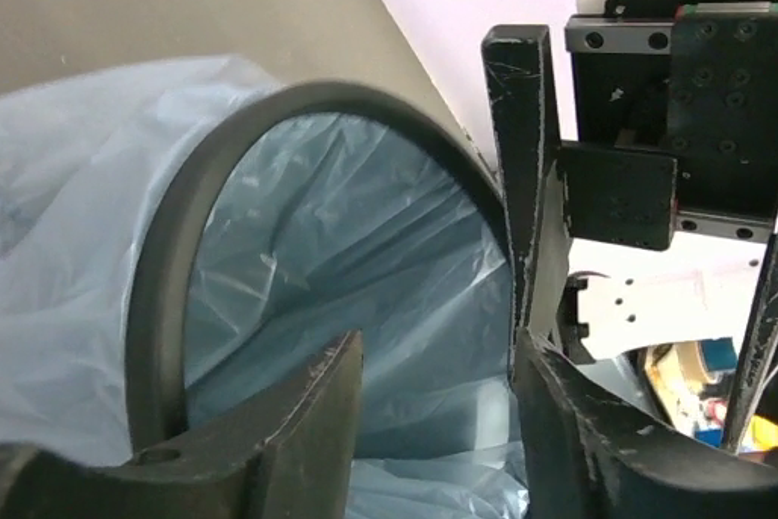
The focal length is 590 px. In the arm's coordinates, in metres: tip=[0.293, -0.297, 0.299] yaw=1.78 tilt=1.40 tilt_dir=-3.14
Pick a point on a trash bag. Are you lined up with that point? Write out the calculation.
Trash bag: at (338, 230)
Where the gripper would land if lowered straight down: (42, 443)
Offset right in the image: about 0.035 m
Offset up in the image: about 0.077 m
Image right, in the arm's axes = (cos(yaw), sin(yaw)) = (cos(1.78), sin(1.78)) = (-0.208, 0.978)
Image up, in the arm's axes = (-sin(yaw), cos(yaw)) = (-0.978, -0.208)
Move = offset right * image right + offset up * image up = 0.035 * (-0.208, 0.978) + 0.077 * (-0.978, -0.208) = (-0.083, 0.018) m
Goal = tip + move = (0.293, -0.297) + (-0.083, 0.018) = (0.210, -0.279) m
Length of the move = sqrt((-0.083)^2 + 0.018^2) = 0.085 m
Lined up (within 0.02 m)? 0.085 >= 0.02, so no
